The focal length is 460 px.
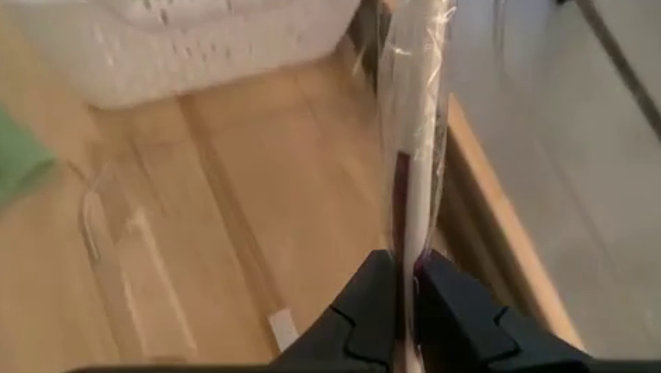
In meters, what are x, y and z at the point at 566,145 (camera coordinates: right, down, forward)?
(0.704, -0.123, 1.296)

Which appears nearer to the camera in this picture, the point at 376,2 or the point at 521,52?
the point at 376,2

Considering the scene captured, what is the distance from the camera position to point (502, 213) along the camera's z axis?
0.208m

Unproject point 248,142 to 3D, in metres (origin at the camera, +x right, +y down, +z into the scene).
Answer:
(-0.038, -0.021, 0.216)

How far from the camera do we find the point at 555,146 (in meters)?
1.288

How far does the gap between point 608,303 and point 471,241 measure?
1.205m

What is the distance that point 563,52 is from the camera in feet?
4.631

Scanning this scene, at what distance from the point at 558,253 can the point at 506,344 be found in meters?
1.273

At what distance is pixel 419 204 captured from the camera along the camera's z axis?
0.313 ft

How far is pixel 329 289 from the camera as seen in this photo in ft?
0.651

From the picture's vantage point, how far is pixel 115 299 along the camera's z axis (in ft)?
0.606

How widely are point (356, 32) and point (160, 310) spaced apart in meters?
0.159

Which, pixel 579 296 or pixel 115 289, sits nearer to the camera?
pixel 115 289

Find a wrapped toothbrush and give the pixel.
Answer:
(416, 91)

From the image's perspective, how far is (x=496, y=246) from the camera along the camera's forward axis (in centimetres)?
20.3

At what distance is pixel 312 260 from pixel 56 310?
0.100m

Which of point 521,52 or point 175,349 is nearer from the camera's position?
point 175,349

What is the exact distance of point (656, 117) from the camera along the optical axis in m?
1.404
